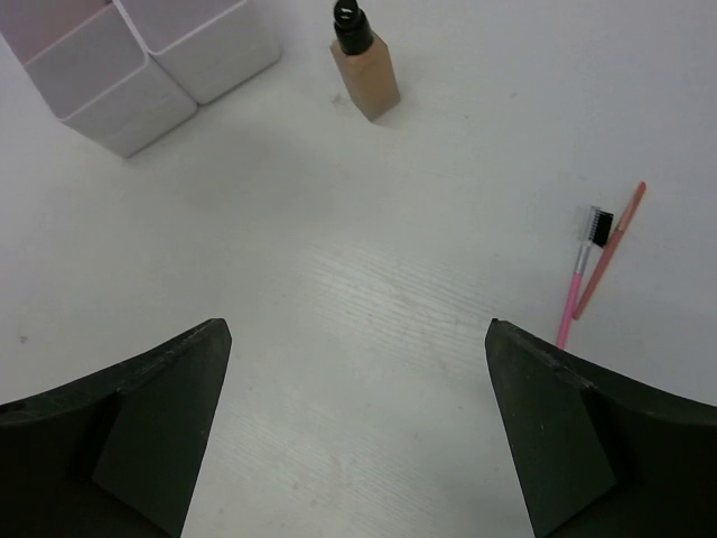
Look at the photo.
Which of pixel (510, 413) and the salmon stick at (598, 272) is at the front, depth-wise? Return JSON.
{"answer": "pixel (510, 413)"}
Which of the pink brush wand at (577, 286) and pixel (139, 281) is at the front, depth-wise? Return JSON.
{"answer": "pink brush wand at (577, 286)"}
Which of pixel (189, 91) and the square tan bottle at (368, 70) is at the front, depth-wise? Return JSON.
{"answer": "square tan bottle at (368, 70)"}
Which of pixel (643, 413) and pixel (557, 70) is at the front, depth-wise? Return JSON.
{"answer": "pixel (643, 413)"}
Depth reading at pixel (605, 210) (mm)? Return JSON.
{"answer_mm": 302}
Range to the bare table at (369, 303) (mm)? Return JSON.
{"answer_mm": 327}
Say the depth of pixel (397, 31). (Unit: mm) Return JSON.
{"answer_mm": 378}
